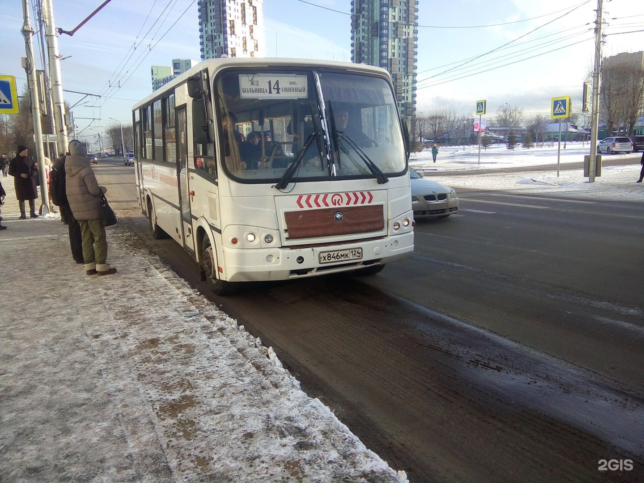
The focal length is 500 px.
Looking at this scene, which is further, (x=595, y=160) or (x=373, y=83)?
(x=595, y=160)

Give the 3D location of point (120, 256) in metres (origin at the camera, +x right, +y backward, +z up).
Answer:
(-3.63, -9.04, -0.28)

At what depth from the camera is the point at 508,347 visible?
4645 millimetres

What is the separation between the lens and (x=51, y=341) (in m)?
4.93

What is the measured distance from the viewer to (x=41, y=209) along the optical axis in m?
15.2

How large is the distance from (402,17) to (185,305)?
7085cm

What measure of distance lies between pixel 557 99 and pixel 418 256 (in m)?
17.5

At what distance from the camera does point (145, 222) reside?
13.9 metres

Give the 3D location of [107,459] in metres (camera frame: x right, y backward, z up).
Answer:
(-1.29, -3.01, -1.30)

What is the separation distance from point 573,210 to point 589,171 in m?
10.9

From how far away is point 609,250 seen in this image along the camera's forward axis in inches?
340

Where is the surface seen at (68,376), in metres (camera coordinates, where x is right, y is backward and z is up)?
(-2.09, -4.14, -1.11)

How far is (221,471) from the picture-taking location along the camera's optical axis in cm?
288

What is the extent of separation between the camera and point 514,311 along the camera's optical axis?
564 centimetres

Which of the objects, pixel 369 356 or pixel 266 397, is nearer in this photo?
pixel 266 397

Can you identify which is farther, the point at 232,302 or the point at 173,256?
the point at 173,256

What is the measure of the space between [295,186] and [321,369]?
2.15 metres

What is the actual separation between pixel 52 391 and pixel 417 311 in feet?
12.0

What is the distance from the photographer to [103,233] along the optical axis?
763 centimetres

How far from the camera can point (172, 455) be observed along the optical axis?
3029mm

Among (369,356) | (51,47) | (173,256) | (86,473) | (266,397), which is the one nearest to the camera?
(86,473)

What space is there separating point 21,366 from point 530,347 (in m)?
4.53

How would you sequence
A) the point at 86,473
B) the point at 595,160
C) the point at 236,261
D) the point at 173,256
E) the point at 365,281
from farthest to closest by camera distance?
the point at 595,160, the point at 173,256, the point at 365,281, the point at 236,261, the point at 86,473
